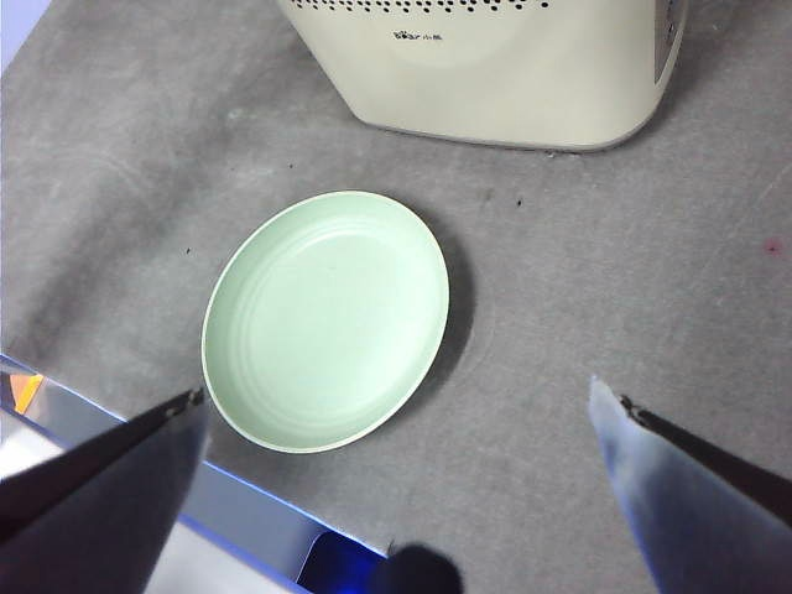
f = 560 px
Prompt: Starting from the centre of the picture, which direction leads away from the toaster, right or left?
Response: left

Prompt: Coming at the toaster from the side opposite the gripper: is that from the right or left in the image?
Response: right

